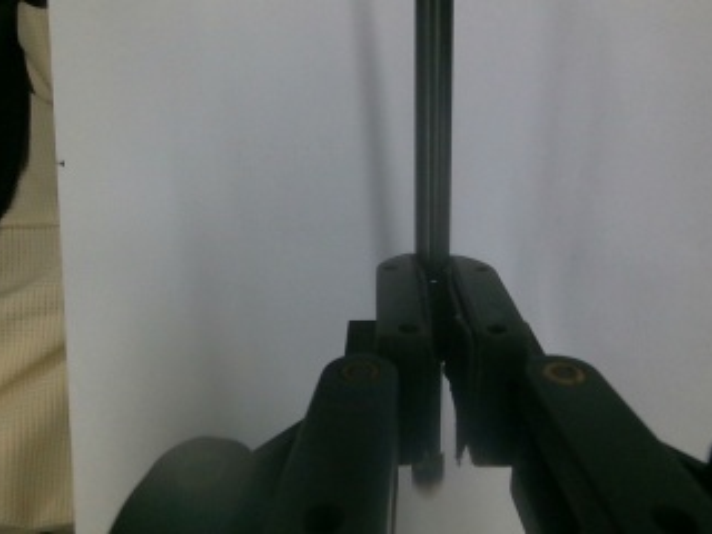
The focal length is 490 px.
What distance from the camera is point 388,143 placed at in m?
0.164

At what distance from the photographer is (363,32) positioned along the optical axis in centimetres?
16.5

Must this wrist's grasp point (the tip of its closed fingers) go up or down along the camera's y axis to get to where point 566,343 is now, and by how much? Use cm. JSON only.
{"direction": "down", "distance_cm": 1.9}

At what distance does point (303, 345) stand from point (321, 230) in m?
0.040

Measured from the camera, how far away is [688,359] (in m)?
0.148

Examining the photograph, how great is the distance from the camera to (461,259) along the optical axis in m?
0.093

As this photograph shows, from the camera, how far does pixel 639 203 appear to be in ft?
0.497

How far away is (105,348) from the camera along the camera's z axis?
0.581 ft

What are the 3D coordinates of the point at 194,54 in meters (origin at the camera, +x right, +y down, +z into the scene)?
(-0.056, -0.075, 0.174)

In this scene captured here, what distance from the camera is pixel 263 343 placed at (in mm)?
169

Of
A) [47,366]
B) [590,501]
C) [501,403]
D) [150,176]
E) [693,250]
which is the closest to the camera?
[590,501]

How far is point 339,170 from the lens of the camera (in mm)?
166

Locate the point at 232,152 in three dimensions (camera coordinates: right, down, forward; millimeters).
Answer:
(-43, -40, 171)

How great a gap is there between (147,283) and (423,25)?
0.442ft

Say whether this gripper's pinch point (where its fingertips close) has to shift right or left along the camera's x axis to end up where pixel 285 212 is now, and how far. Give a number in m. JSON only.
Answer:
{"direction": "left", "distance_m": 0.040}

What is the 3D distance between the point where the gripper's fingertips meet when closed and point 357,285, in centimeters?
5.5

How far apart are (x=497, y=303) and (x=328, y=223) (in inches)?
3.79

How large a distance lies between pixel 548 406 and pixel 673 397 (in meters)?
0.122

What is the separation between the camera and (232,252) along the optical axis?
6.72 inches

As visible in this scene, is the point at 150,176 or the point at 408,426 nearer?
the point at 408,426

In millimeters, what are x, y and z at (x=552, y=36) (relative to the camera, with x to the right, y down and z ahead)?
(66, -77, 156)

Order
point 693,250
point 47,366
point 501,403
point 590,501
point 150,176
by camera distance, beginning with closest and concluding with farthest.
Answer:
point 590,501 < point 501,403 < point 693,250 < point 150,176 < point 47,366

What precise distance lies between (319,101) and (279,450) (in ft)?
0.432

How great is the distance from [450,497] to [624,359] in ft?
0.240

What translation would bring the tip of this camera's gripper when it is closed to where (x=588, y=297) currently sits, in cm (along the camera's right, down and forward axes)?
(6.0, 0.4, 4.2)

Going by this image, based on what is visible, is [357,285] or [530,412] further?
[357,285]

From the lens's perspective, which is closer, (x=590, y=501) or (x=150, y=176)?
(x=590, y=501)
